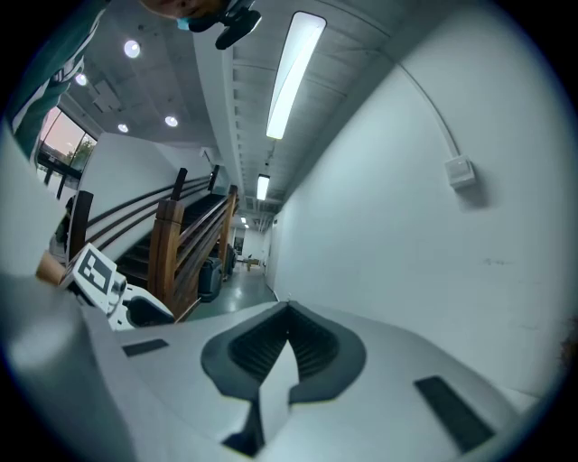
What's the 3D distance the spot at x=186, y=134 to the spot at x=260, y=226? Answer in m. No need to be exact. Answer in JSON.
Answer: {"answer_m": 3.3}
Ranking the spot at x=223, y=260 and the spot at x=260, y=226 by distance from the camera, which comes out farther? Answer in JSON.
Answer: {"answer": "spot at x=260, y=226"}
Range to the spot at x=281, y=113? Answer in m. No need to be exact. Answer in JSON.
Answer: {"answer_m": 1.0}
